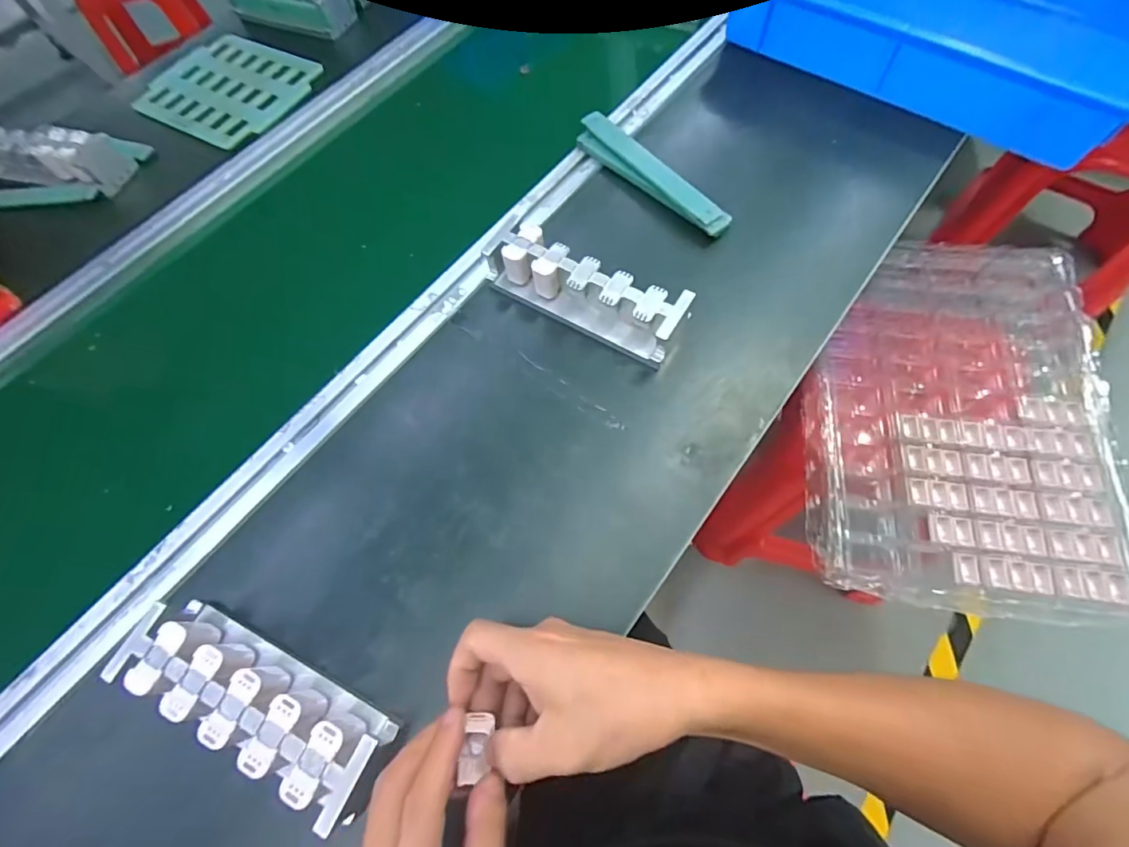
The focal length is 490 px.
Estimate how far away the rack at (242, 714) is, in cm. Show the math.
Edge pixels: (119, 646), (354, 818)
Physical span ≈ 19.4 cm
Apparent span = √((354 - 119)² + (818 - 646)²) = 291 px
Depth = focal length × physical span / apparent span = 490 × 19.4 / 291 = 32.7 cm
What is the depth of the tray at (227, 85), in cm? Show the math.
Edge pixels: (133, 107), (323, 69)
Physical span ≈ 25.9 cm
Apparent span = √((323 - 133)² + (107 - 69)²) = 194 px
Depth = focal length × physical span / apparent span = 490 × 25.9 / 194 = 65.4 cm
